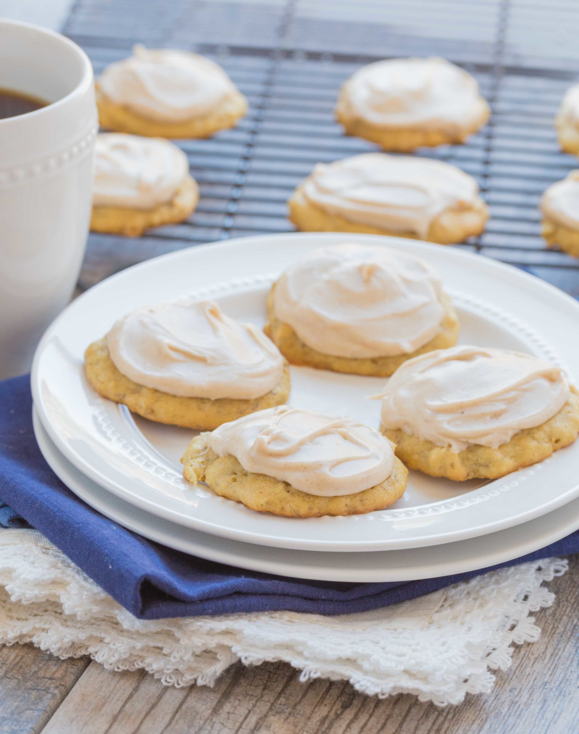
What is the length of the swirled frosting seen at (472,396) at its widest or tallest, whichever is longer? 6.2 centimetres
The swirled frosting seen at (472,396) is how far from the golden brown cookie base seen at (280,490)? 7.4 centimetres
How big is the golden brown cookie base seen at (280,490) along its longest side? 6.6 centimetres
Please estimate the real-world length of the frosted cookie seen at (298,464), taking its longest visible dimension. 7.0 centimetres
